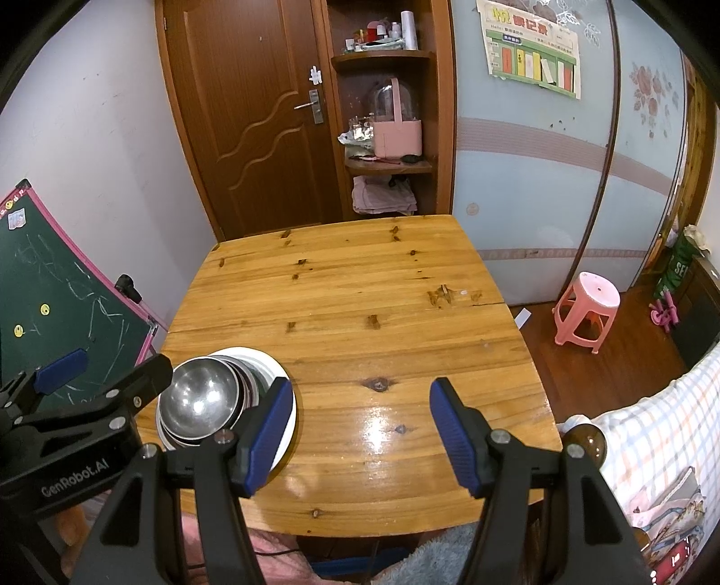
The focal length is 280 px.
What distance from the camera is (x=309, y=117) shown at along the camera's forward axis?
3.740 feet

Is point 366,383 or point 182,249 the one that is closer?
point 366,383

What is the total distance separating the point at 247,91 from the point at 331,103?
458 mm

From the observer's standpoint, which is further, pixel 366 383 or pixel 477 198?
pixel 477 198

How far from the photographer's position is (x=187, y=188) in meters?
1.242

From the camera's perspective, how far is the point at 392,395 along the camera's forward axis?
35.0 cm

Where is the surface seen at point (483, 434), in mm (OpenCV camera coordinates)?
(43, 45, 84)

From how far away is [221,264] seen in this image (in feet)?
2.022

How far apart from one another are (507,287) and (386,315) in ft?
3.309

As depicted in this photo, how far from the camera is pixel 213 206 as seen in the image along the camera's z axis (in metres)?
1.463

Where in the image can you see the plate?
[281,447]

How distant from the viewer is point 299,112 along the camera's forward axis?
1.113 m

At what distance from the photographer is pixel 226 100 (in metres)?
0.997

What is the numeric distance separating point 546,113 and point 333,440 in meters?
1.103

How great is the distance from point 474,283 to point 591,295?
886mm

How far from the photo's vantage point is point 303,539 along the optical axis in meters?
0.233

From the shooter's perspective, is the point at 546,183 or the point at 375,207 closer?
the point at 546,183

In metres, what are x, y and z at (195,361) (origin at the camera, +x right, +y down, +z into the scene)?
(-0.209, 0.065, 0.297)
